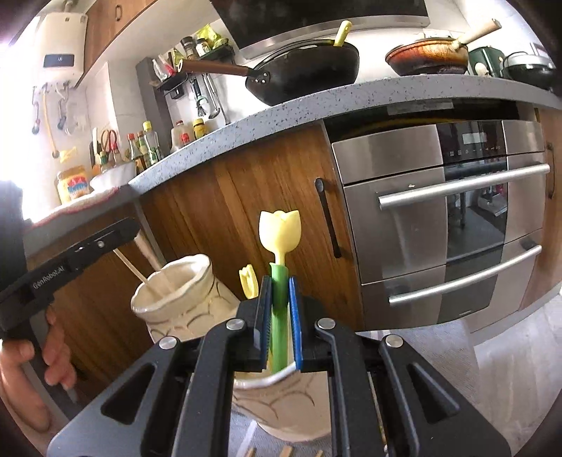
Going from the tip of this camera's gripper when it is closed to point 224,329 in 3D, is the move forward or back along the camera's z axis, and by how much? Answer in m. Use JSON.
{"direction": "back", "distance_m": 0.053}

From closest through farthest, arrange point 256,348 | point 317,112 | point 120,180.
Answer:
point 256,348 < point 317,112 < point 120,180

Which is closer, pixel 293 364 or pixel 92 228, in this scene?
pixel 293 364

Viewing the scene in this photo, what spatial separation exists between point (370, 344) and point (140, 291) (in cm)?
18.9

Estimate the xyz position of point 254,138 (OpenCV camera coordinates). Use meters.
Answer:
(-0.040, -0.150, 0.329)

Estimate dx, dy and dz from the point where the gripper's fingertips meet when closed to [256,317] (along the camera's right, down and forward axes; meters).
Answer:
(-0.010, 0.001, -0.041)

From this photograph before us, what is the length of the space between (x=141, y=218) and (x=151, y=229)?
4.1 centimetres

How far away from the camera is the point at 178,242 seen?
49.2 cm

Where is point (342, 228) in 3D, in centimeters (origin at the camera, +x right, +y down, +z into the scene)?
(11.7, -0.4, 38.5)

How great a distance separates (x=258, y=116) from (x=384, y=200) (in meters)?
0.239

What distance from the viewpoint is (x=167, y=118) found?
89.8cm

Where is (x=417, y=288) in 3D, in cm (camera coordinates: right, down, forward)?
(30.7, 12.8, 39.7)

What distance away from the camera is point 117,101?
66.6 cm

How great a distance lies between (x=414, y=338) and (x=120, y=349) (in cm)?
54.2

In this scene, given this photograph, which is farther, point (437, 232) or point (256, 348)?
point (437, 232)

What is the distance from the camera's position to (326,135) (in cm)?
33.3

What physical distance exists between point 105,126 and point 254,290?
1.098 m

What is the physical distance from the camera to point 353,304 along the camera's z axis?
0.449 m

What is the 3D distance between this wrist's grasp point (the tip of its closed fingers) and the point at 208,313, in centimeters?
6.3

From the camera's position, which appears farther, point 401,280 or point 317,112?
point 401,280

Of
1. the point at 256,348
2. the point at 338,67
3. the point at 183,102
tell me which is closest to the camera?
the point at 256,348

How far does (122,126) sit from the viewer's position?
708 millimetres

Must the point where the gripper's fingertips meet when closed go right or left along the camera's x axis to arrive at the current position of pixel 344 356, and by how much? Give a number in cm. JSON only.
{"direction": "right", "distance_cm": 2.1}

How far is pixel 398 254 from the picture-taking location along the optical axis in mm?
380

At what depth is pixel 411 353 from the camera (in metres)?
0.058

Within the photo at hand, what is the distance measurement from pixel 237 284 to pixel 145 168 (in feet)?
1.953

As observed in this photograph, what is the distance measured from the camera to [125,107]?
719 millimetres
